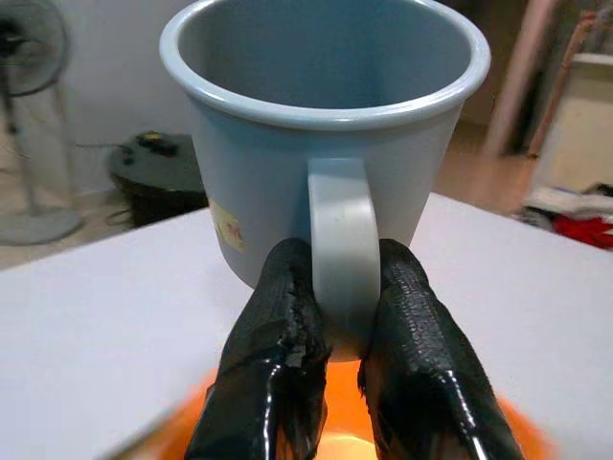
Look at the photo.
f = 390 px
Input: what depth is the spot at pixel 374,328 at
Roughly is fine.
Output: approximately 71mm
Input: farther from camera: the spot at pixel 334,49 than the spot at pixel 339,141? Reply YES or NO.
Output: YES
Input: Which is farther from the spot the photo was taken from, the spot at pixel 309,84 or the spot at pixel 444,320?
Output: the spot at pixel 309,84
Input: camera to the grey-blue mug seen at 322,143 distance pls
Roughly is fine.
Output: approximately 77mm
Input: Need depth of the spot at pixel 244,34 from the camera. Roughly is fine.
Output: approximately 123mm
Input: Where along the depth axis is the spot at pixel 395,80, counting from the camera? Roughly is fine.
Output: approximately 136mm
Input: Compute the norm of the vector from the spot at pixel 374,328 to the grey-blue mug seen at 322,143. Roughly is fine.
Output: approximately 37mm
